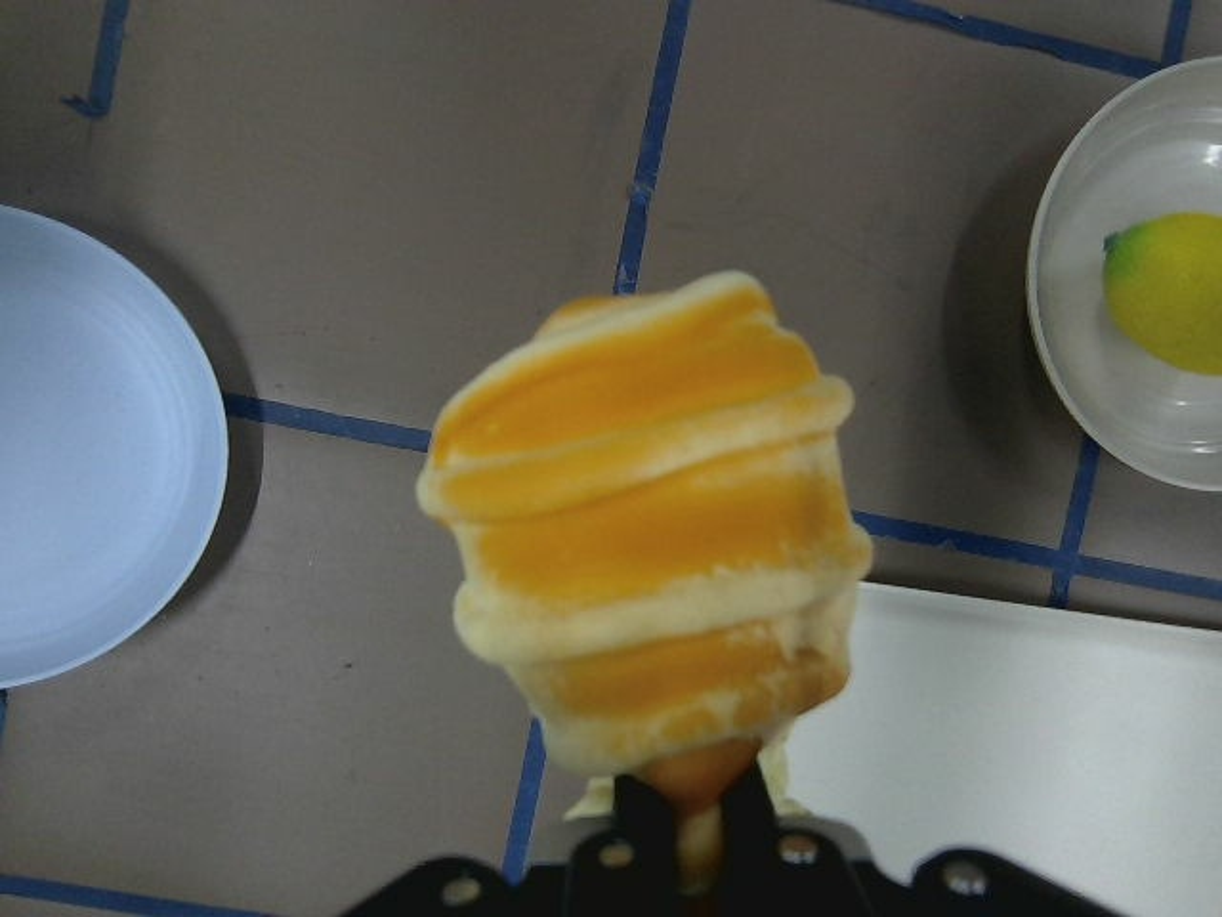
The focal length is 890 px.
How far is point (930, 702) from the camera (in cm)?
43.5
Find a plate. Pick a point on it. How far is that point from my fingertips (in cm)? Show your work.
Where the fingertips would meet: at (681, 780), depth: about 16.0 cm
Plate: at (111, 444), depth: about 39.4 cm
Ahead = object depth - fingertip depth = 39.4 - 16.0 = 23.4 cm
Right of the fingertips: about -23.6 cm
Down from the fingertips: about -6.5 cm
Distance = sqrt(ahead^2 + right^2 + down^2) = sqrt(23.4^2 + (-23.6)^2 + (-6.5)^2) = 33.9 cm
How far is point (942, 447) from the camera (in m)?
0.429
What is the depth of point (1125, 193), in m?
0.421
